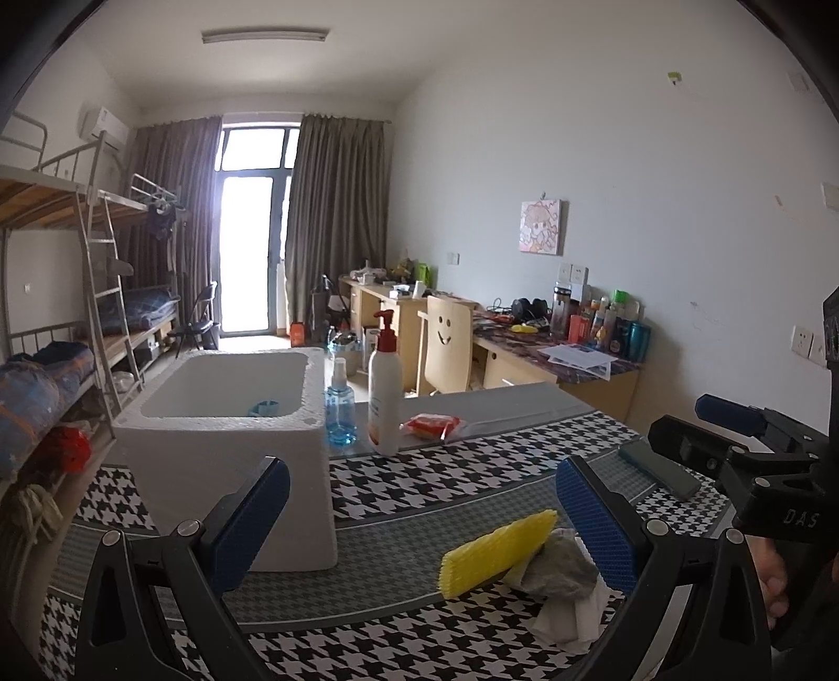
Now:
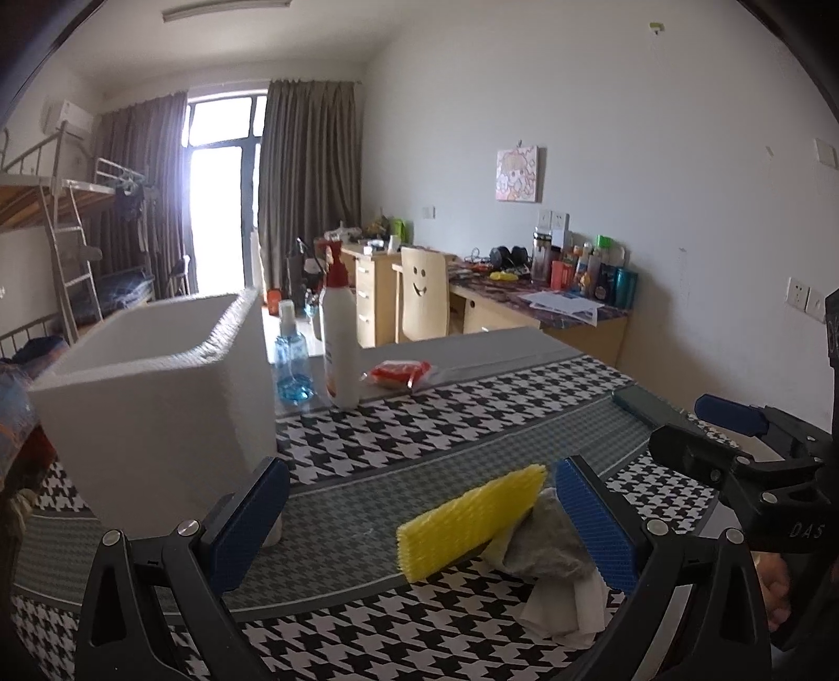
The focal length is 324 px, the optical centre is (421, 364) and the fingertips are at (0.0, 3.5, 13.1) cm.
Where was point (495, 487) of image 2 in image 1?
[517, 526]
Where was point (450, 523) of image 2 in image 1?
[483, 552]
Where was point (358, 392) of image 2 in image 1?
[398, 441]
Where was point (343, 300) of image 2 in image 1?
[393, 364]
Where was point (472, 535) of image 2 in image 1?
[496, 563]
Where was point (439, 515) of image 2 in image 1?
[476, 545]
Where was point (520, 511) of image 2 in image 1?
[534, 546]
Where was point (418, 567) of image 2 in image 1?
[454, 586]
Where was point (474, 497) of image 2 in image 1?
[502, 533]
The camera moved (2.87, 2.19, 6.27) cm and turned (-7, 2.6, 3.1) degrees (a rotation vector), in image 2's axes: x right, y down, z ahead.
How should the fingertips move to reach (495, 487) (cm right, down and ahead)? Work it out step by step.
In image 1: (517, 526)
Lens distortion: too large to triangulate
Depth by eye ≈ 19.8 cm
Right of the camera ≈ 4.8 cm
Down from the camera ≈ 8.1 cm
Offset = (right, down, depth) − fingertips = (4.8, 8.1, 19.8) − (0.0, 3.5, 13.1) = (4.8, 4.6, 6.7) cm
Would closing now pinch that exact spot? no
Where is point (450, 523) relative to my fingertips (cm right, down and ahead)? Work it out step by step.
In image 1: (483, 552)
Lens distortion: too large to triangulate
Depth by eye ≈ 18.1 cm
Right of the camera ≈ 1.8 cm
Down from the camera ≈ 9.7 cm
Offset = (right, down, depth) − fingertips = (1.8, 9.7, 18.1) − (0.0, 3.5, 13.1) = (1.8, 6.2, 5.0) cm
Would closing now pinch that exact spot? no
